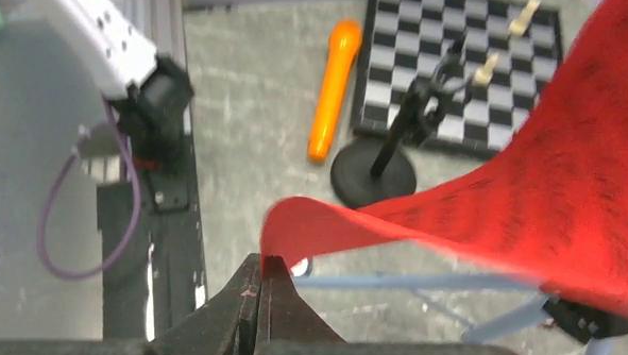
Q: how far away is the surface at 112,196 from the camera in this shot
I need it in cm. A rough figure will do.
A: The surface at 112,196 sits about 57 centimeters away.
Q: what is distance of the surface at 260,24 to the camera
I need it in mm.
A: I'd estimate 748 millimeters.
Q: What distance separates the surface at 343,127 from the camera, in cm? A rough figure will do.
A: The depth is 67 centimeters.
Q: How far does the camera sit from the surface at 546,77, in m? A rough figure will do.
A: Depth: 0.73 meters.
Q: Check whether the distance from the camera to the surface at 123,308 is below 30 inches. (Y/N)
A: Y
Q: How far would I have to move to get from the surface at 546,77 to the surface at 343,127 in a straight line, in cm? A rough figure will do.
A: Somewhere around 33 centimeters.
